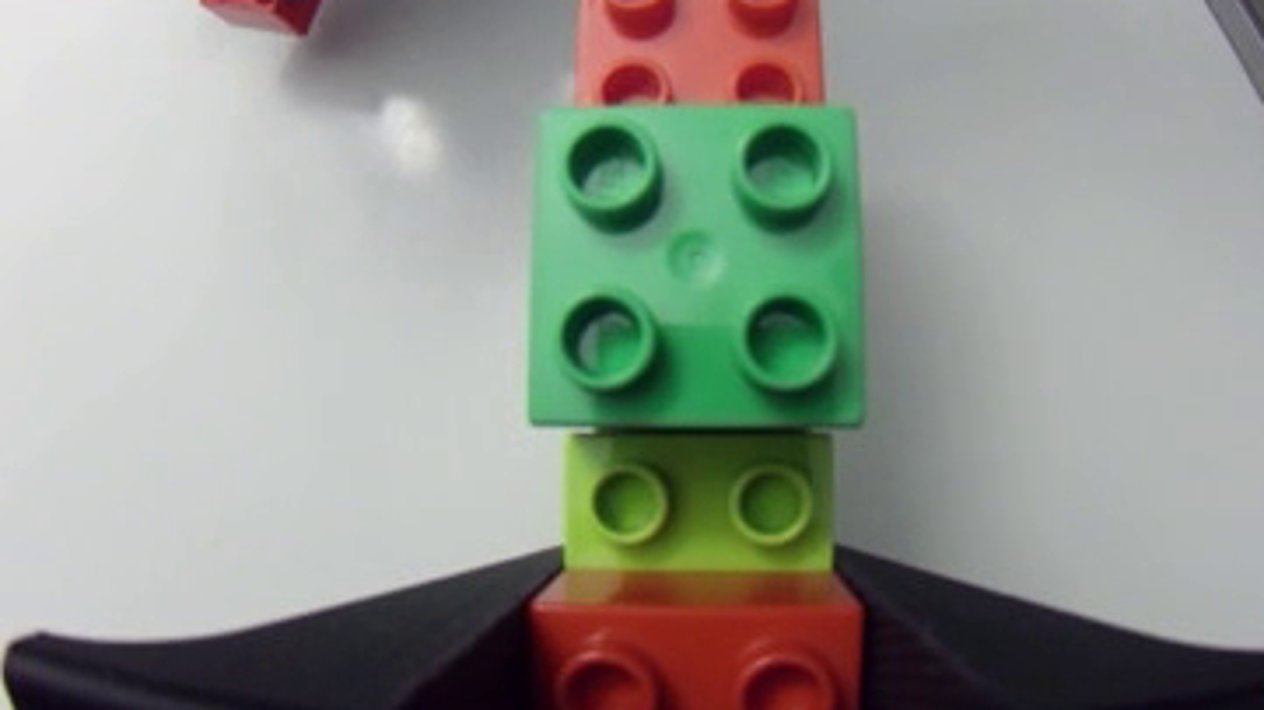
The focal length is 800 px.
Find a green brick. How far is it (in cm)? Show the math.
Position in the image: (695, 327)
Opposite edges: (533, 265), (859, 265)
Size in the image = 859 - 533 = 326 px
True size ≈ 3.2 cm
Distance = focal length * true size / size in the image = 800 * 3.2 / 326 = 7.9 cm
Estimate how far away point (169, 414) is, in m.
0.205
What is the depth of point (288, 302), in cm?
20.6
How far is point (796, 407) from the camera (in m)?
0.075
